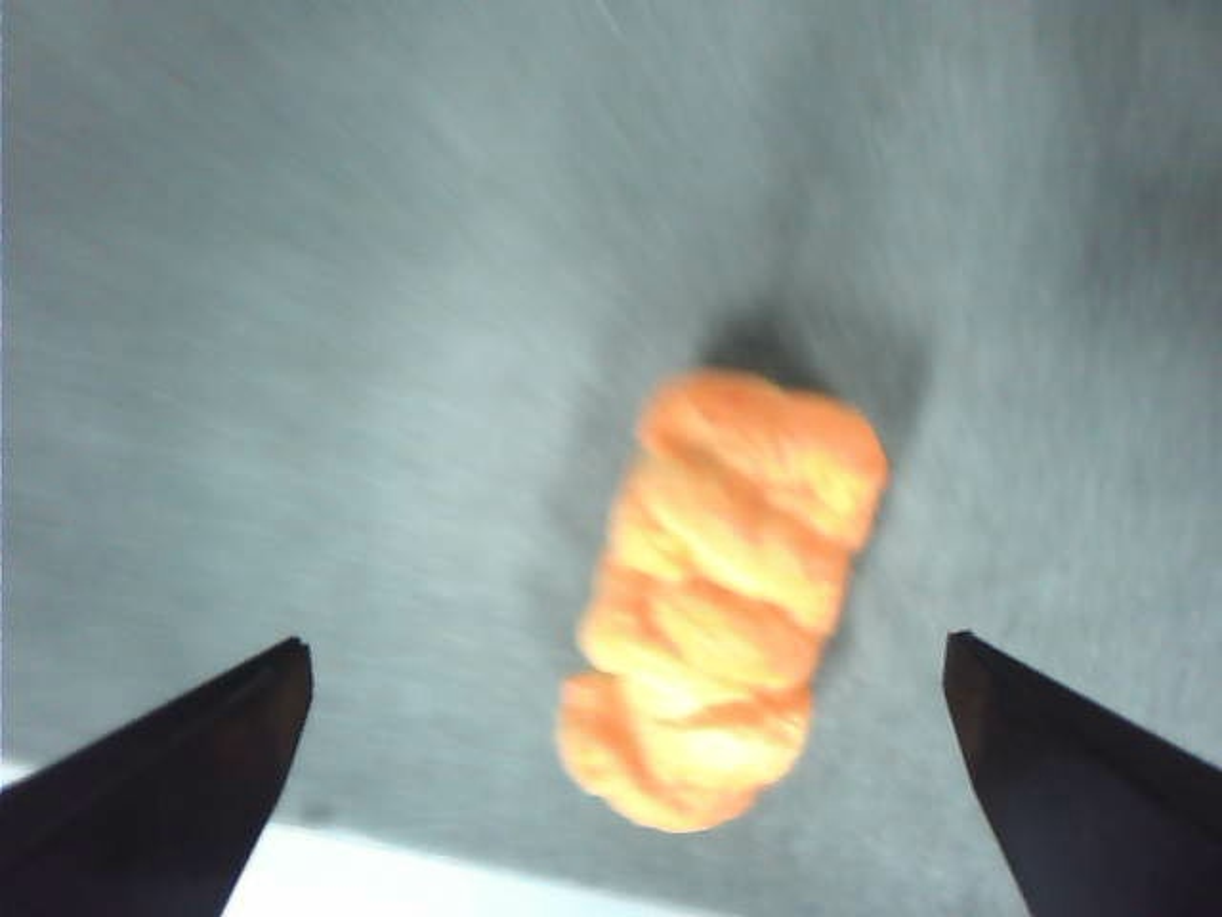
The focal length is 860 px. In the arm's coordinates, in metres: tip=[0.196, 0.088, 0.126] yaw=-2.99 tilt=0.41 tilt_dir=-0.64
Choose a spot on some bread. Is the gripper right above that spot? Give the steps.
Bread: pixel (728, 597)
Spot straight below the gripper: (721, 566)
Offset right in the image ≈ 0.001 m
Offset up in the image ≈ -0.006 m
Image right, in the arm's axes = (cos(yaw), sin(yaw)) = (cos(-2.99), sin(-2.99)) = (-0.989, -0.151)
Image up, in the arm's axes = (-sin(yaw), cos(yaw)) = (0.151, -0.989)
Move = offset right × image right + offset up × image up = 0.001 × (-0.989, -0.151) + (-0.006) × (0.151, -0.989) = (-0.002, 0.006) m
Target = tip + move = (0.196, 0.088) + (-0.002, 0.006) = (0.194, 0.094) m
Distance to move = √((-0.002)² + 0.006²) = 0.006 m
Lined up (within 0.02 m)? 0.006 < 0.02, so yes
